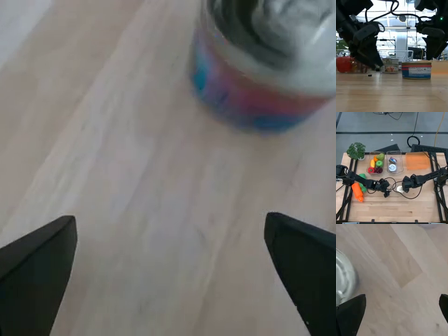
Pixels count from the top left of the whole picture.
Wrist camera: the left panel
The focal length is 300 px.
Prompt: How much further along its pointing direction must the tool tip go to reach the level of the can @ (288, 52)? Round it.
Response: Approximately 0.04 m

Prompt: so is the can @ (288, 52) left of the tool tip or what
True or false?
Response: False

